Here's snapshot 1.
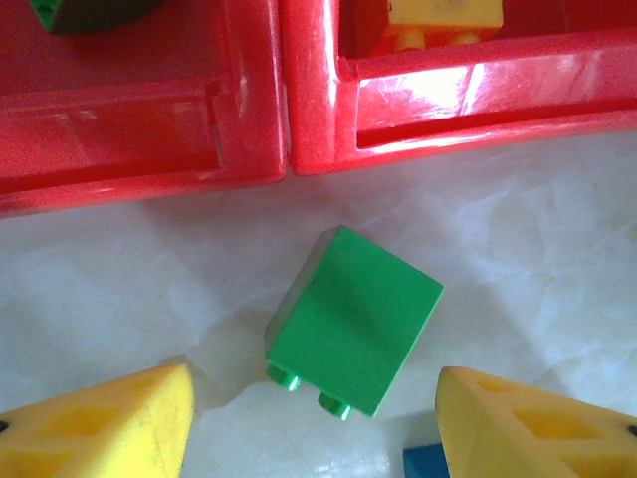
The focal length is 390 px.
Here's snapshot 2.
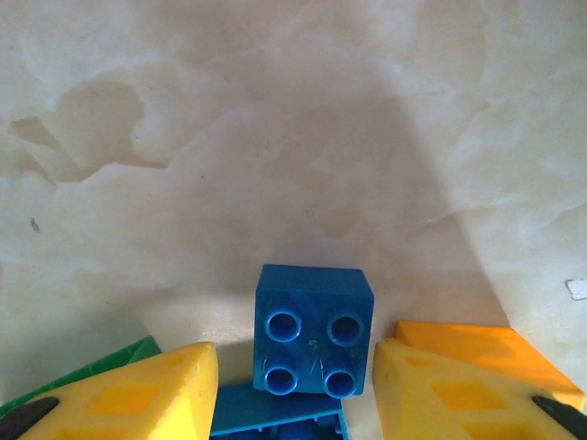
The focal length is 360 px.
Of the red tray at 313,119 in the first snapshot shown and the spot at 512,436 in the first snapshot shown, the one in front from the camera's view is the spot at 512,436 in the first snapshot shown.
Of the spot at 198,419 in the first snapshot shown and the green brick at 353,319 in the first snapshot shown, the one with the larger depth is the spot at 198,419 in the first snapshot shown.
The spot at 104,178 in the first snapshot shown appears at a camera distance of 90 millimeters.
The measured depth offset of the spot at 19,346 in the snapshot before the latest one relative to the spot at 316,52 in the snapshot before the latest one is 40 millimeters.
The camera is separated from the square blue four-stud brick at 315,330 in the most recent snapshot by 95 millimeters.
